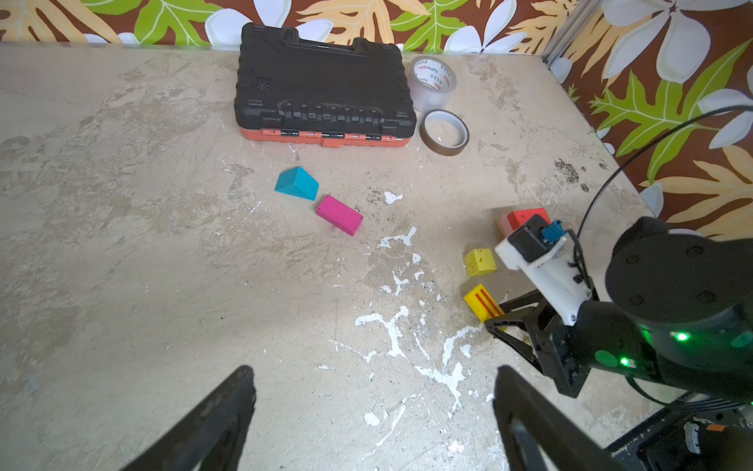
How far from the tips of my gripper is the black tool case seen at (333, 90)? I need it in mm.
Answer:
Around 399mm, I'd say.
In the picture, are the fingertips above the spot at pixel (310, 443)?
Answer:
Yes.
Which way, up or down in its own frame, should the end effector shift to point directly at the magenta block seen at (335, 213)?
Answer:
Shift down.
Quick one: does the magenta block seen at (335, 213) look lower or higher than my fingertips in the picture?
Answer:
The magenta block seen at (335, 213) is higher in the picture.
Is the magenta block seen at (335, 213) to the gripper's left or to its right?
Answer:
Easy: left.
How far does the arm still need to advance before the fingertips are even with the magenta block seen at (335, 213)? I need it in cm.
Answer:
Still 27.8cm.
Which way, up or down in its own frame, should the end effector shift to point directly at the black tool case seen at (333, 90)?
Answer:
Move the gripper up.
